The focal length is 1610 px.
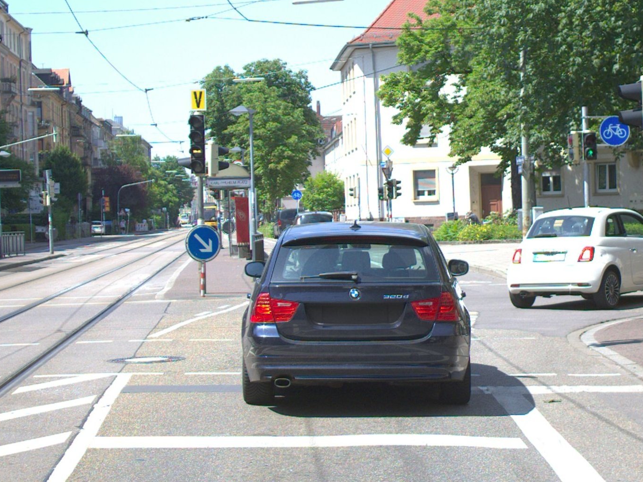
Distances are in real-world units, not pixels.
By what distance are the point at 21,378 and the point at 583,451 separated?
6.47 metres

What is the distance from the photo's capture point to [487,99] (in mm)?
74166

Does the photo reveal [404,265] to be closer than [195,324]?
Yes

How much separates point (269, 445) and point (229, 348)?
7115mm

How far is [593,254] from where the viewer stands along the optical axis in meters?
23.2

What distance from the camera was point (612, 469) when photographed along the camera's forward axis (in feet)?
31.6

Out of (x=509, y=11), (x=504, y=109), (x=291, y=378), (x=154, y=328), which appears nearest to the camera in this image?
(x=291, y=378)

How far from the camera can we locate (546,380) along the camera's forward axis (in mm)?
14409

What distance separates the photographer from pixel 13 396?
13.2 meters

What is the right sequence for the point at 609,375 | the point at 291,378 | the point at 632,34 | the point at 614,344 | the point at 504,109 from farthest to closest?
the point at 504,109 → the point at 632,34 → the point at 614,344 → the point at 609,375 → the point at 291,378

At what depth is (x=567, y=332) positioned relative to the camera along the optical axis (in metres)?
19.4

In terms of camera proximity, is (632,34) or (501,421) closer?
(501,421)

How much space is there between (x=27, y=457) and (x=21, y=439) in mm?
859

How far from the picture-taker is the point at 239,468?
9638 millimetres

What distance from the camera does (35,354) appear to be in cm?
1736

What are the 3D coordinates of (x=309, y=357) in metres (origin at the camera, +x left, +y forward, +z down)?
(0.08, 11.32, 0.81)

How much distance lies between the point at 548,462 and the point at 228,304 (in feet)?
55.8

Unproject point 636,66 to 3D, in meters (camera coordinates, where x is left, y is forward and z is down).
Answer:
(-6.86, 34.99, -3.79)

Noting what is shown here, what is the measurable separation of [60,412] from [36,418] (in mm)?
285

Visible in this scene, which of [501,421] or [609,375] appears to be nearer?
[501,421]

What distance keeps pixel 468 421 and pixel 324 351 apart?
4.01ft

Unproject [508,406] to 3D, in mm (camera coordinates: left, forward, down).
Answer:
(-1462, 12552, 1288)

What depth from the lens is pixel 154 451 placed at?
33.3 feet
